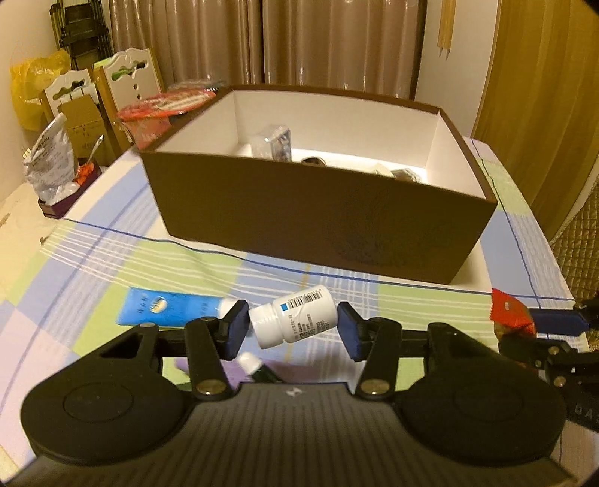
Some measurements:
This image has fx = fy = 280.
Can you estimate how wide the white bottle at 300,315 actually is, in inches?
~1.0in.
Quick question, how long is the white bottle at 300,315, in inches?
~1.8in.
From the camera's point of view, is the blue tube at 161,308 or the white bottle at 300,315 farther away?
The blue tube.
